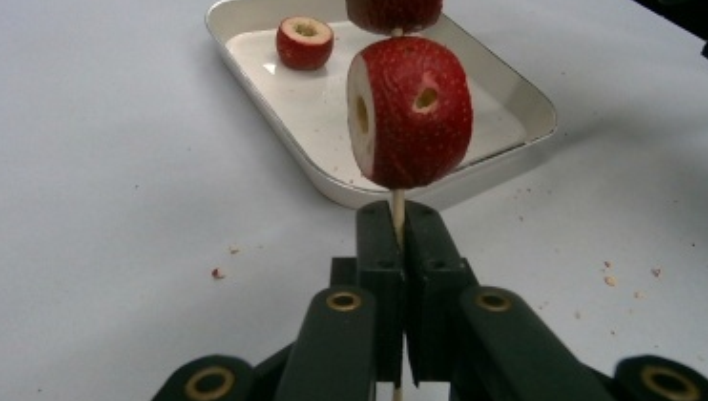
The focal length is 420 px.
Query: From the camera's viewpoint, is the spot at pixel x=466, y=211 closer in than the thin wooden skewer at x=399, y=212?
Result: No
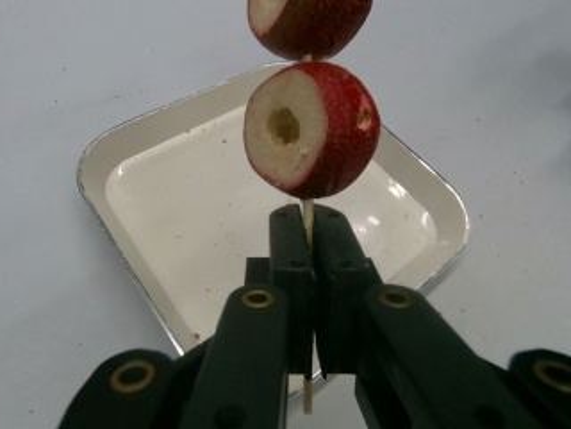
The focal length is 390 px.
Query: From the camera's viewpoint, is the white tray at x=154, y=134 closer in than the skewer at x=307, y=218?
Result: No
